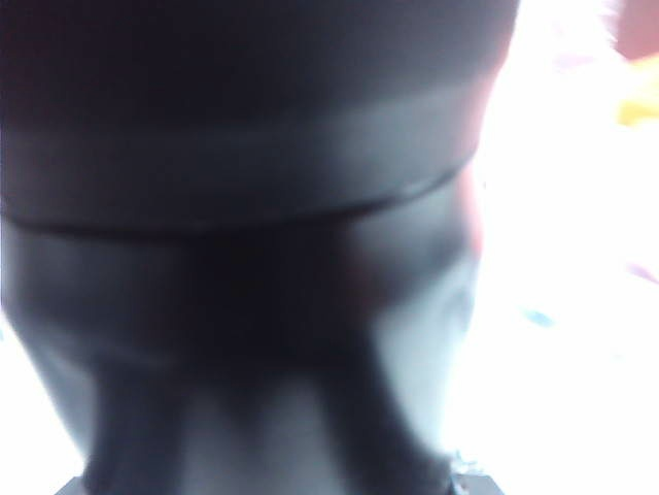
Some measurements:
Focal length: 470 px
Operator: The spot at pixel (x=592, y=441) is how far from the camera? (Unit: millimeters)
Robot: Seen from the camera, the spot at pixel (x=592, y=441) lies at a depth of 258 mm.
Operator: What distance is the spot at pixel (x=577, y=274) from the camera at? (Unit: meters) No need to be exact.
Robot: Looking through the camera, the spot at pixel (x=577, y=274) is about 0.28 m away.
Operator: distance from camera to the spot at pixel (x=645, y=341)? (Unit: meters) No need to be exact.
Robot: Measured from the camera, the spot at pixel (x=645, y=341) is 0.27 m away.
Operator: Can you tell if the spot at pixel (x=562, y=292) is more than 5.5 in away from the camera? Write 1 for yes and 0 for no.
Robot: 1
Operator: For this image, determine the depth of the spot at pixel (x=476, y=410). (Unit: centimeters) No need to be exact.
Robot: The spot at pixel (x=476, y=410) has a depth from the camera of 26 cm.
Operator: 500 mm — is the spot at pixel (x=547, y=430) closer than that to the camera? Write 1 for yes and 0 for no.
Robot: 1
